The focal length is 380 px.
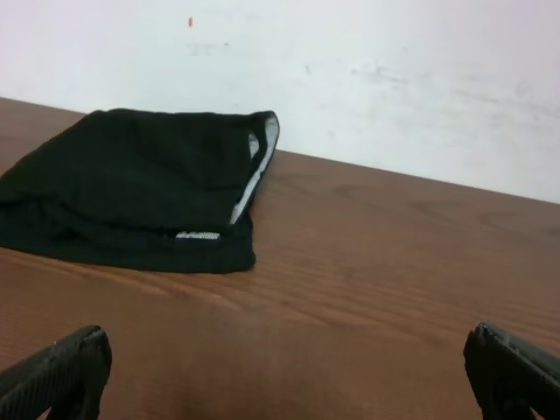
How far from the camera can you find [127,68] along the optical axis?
0.580 meters

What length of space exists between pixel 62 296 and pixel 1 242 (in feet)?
0.291

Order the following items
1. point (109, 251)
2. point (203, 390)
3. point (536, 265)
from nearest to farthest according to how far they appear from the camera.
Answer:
1. point (203, 390)
2. point (109, 251)
3. point (536, 265)

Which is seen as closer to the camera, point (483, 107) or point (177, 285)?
point (177, 285)

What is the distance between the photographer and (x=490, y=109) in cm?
53.9

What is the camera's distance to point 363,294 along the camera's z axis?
357 mm

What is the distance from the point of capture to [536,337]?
342 mm

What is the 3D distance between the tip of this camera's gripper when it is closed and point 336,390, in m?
0.202

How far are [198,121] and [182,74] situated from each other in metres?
0.125

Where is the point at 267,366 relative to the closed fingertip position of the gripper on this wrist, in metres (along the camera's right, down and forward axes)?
(-0.011, 0.082, 0.183)

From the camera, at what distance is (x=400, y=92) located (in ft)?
1.783

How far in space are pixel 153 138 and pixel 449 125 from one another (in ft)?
1.376

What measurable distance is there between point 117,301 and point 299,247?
18.3cm

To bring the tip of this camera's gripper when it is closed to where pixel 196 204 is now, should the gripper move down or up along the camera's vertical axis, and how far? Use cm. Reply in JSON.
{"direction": "up", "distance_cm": 3.9}

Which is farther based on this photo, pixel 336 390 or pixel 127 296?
pixel 127 296

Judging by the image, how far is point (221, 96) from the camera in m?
0.582

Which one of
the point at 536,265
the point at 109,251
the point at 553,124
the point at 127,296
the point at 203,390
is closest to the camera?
the point at 203,390

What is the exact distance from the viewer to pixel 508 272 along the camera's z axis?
42.4cm

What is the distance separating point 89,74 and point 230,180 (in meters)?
0.345

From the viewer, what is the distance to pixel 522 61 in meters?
0.502

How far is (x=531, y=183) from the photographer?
590mm

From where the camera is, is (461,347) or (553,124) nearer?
(461,347)

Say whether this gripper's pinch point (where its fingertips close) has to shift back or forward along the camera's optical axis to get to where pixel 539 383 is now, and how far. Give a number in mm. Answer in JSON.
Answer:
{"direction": "back", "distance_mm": 28}

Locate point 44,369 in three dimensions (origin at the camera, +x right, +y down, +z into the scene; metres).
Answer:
(-0.045, 0.030, 0.073)

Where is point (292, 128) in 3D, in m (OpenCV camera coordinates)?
(0.019, -0.127, 0.593)

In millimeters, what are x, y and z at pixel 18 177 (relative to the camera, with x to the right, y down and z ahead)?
(-242, -30, 354)

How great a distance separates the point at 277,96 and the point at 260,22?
102 mm
